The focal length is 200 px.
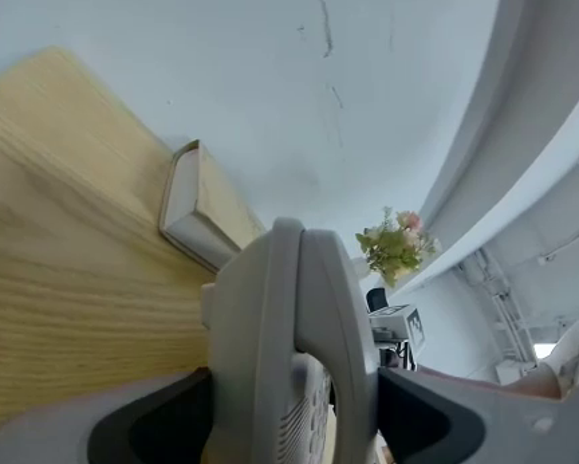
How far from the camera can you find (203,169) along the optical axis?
213 mm

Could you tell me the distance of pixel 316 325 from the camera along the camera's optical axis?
2.48 inches

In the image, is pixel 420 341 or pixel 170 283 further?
pixel 420 341

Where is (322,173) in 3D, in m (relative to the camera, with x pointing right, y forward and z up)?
(0.065, 0.412, 0.120)

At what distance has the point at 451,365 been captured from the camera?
2.11m

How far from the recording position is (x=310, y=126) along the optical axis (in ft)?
1.05

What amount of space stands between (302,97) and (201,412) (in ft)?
1.14

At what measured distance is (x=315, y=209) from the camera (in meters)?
0.50

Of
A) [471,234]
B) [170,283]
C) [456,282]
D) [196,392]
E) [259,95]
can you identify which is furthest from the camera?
[456,282]

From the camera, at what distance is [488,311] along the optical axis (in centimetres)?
218.0

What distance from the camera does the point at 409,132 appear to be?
1.273ft

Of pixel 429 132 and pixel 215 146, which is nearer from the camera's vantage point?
pixel 215 146

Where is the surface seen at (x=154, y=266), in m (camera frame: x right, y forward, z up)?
(-0.106, 0.142, -0.023)

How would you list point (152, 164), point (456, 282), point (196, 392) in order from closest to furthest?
point (196, 392)
point (152, 164)
point (456, 282)

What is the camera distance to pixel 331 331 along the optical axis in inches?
2.38

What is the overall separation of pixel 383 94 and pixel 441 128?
22.2 cm

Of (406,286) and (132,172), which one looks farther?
(406,286)

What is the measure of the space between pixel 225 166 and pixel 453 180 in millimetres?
777

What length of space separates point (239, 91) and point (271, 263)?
26.1 centimetres

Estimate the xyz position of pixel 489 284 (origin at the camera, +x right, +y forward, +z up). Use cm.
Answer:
(281.1, 202.5, -60.8)

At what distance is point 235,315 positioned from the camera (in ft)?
0.25

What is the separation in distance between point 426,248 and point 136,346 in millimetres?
445

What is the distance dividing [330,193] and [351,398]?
452 mm
